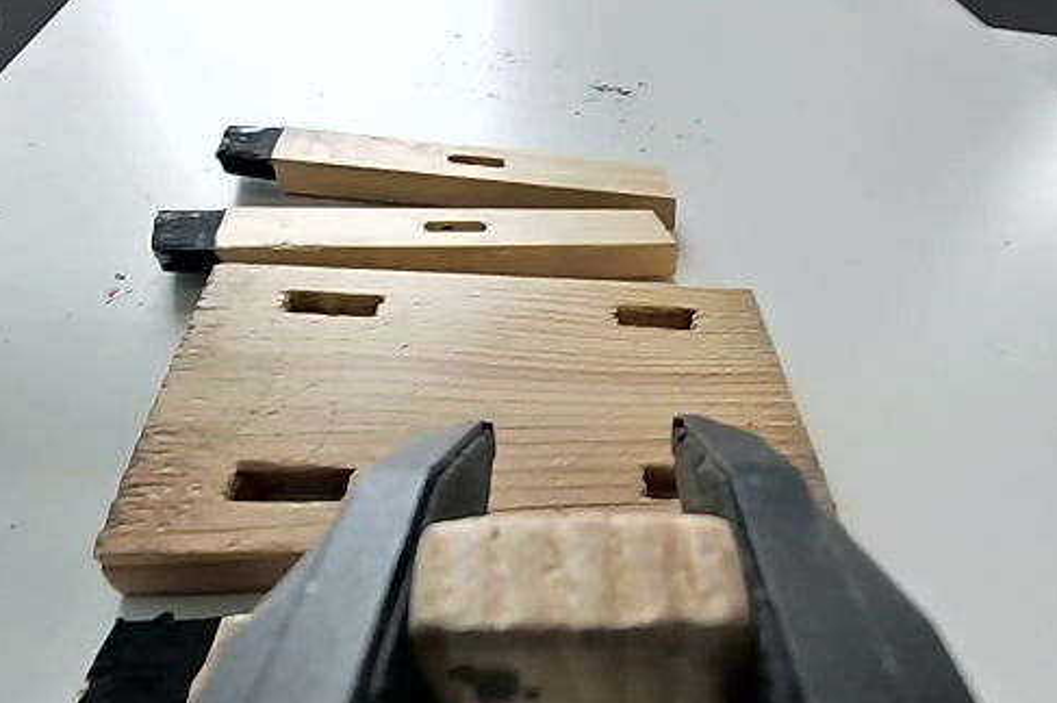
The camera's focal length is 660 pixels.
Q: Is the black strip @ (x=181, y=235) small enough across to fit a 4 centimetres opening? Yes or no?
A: yes
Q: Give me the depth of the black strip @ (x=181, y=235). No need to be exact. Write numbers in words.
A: twenty-nine centimetres
